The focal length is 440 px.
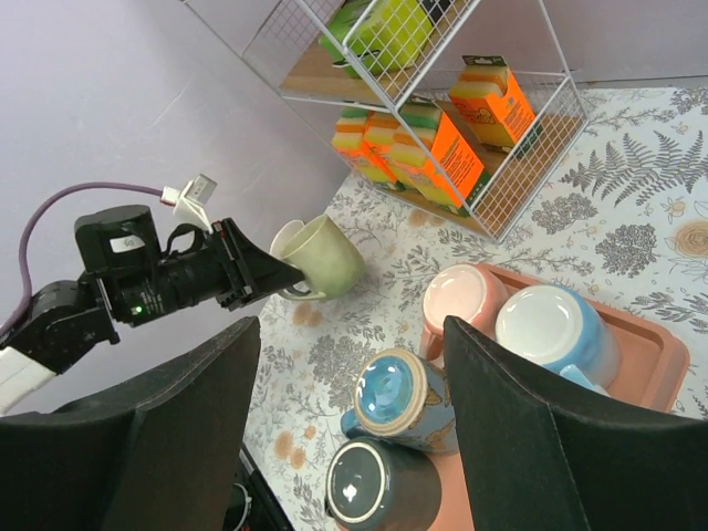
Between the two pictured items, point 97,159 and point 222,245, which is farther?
point 97,159

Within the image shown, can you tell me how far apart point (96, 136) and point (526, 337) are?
0.671 m

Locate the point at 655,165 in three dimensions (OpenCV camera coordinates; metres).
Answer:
(0.329, -0.115, 0.469)

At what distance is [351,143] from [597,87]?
34.1cm

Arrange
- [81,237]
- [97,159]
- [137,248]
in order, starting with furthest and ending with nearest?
[97,159]
[137,248]
[81,237]

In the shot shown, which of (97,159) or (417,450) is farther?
(97,159)

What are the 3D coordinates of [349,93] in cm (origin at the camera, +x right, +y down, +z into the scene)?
(-0.6, -18.8, 46.2)

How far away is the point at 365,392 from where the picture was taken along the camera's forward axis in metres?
0.419

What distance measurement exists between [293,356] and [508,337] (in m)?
0.429

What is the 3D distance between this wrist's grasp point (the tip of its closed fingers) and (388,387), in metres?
0.274

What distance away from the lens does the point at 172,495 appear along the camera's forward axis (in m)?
0.078

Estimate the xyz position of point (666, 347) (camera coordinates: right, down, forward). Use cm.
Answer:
(25.9, 6.4, 35.6)

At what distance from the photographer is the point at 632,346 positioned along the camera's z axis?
1.288 ft

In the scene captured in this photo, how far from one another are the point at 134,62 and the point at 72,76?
8.9 centimetres

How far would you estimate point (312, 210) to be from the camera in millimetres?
906

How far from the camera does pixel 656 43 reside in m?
0.483

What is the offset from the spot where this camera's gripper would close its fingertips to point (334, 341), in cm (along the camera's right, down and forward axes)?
(-2.9, 9.1, 52.9)

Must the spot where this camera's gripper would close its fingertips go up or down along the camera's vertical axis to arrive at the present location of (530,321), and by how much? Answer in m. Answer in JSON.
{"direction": "down", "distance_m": 0.024}

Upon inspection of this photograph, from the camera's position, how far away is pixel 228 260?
0.482 meters

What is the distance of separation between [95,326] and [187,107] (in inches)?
17.62

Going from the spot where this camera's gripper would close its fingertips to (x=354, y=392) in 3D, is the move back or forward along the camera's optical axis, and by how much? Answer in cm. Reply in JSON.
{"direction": "forward", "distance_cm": 28.0}

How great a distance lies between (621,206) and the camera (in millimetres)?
474

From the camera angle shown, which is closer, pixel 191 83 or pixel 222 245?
pixel 222 245

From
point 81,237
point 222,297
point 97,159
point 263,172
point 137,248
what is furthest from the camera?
point 263,172

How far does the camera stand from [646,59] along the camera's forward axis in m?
0.506

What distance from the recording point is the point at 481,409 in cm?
10.4

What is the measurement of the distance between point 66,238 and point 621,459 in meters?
0.799
